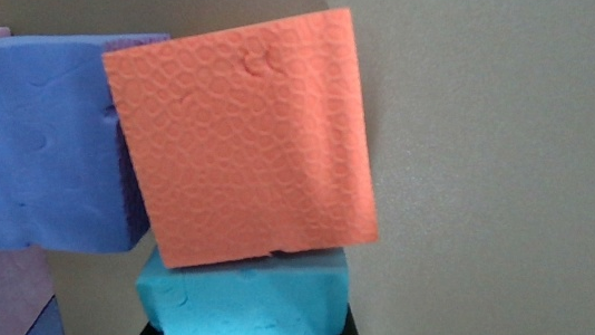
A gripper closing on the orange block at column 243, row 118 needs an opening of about 58 mm.
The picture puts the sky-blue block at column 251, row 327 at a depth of 126 mm.
